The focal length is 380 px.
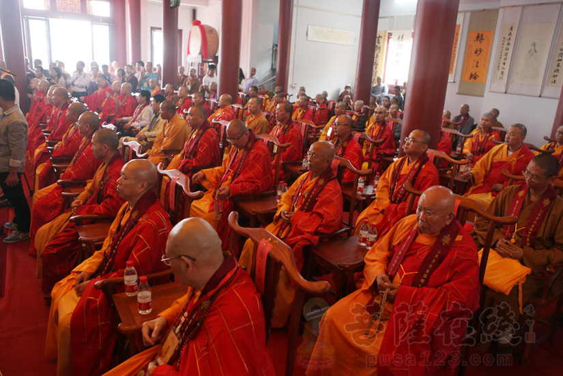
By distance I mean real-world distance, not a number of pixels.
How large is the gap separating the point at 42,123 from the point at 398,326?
22.0 ft

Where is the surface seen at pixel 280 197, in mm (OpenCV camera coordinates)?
(-7, 89, 3625)

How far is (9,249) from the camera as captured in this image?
381cm

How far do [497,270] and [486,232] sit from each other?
399 mm

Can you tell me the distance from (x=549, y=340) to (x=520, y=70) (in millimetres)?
7502

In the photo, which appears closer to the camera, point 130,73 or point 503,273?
point 503,273

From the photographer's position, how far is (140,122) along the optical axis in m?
6.76

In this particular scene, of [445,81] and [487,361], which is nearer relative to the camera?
[487,361]

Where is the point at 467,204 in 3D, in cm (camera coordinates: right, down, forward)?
(108, 9, 219)

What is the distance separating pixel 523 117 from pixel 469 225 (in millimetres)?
7305

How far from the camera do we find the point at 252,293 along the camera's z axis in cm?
155

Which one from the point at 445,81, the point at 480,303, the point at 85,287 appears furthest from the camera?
the point at 445,81

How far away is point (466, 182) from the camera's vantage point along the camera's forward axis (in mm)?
4438

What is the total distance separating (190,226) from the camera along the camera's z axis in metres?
1.49

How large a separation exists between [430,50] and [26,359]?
4781 millimetres

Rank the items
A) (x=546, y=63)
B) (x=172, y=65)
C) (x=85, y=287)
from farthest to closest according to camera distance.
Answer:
1. (x=172, y=65)
2. (x=546, y=63)
3. (x=85, y=287)

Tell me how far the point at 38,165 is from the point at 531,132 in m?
9.46

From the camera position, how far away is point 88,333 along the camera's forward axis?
2029 millimetres

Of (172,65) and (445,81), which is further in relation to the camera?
(172,65)

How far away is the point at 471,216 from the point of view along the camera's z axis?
4.36m

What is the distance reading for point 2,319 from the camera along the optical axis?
2.79 meters

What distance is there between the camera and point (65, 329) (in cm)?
203

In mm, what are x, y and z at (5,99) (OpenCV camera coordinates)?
(-2733, -876, 3730)
